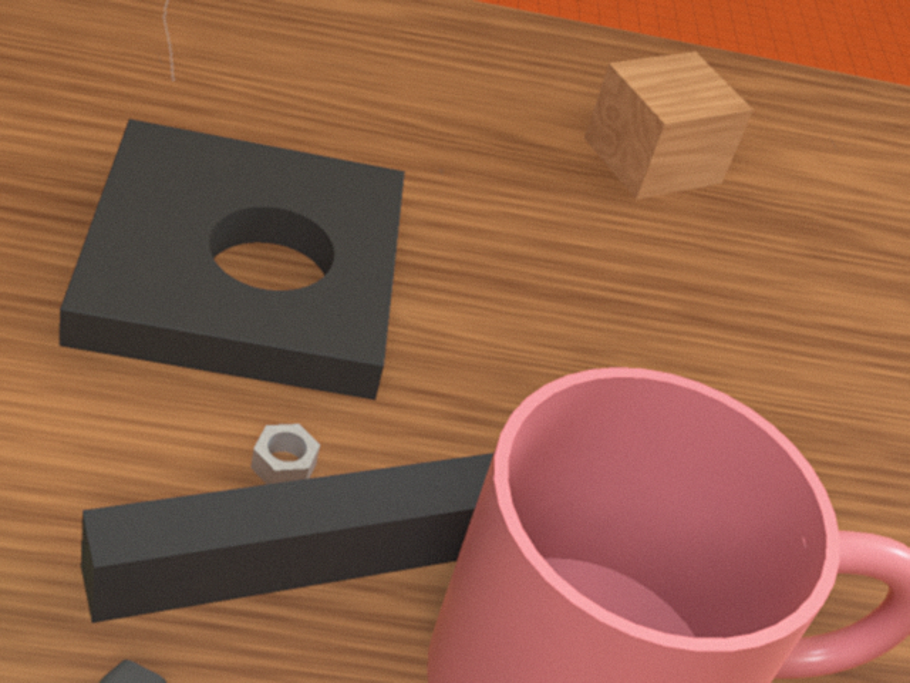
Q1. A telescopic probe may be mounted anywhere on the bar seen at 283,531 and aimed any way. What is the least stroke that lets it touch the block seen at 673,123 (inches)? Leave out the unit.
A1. 5.9

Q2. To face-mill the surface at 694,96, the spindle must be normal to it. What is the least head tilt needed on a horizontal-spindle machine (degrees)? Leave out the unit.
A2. 90

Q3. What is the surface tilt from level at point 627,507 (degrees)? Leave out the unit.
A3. 90

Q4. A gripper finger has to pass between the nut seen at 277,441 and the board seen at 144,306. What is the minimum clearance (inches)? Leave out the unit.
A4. 0.9

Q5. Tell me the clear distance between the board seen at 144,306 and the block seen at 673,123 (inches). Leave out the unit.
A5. 3.6

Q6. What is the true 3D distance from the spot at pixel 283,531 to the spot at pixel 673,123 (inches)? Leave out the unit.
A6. 8.9

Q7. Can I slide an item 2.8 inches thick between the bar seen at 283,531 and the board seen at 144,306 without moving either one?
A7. No

